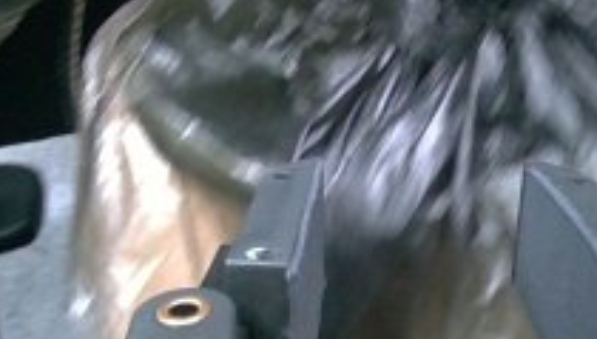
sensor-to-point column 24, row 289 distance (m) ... 1.34
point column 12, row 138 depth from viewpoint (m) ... 1.34
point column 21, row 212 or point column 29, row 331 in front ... point column 21, row 212
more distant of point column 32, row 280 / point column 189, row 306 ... point column 32, row 280
